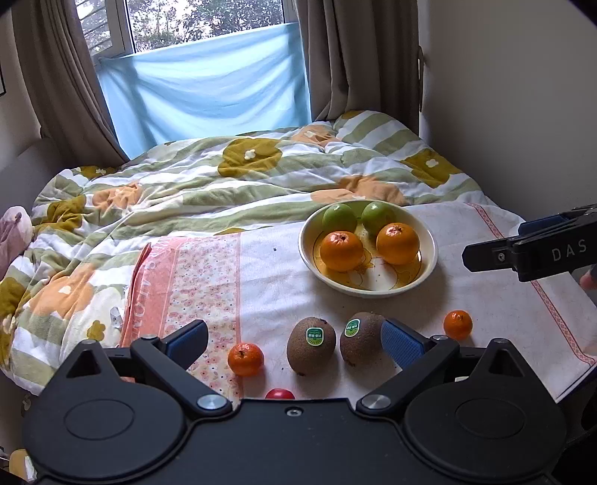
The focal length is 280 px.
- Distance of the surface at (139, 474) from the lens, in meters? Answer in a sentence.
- The surface at (139, 474) sits about 0.035 m away.
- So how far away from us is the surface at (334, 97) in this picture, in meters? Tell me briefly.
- About 1.163 m from the camera.
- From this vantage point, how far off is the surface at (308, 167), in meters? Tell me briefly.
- Roughly 0.916 m from the viewpoint.
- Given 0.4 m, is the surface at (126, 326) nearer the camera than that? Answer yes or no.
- Yes
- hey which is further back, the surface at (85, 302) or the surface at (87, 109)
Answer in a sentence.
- The surface at (87, 109) lies farther out.
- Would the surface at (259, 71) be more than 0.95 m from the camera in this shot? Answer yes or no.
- Yes
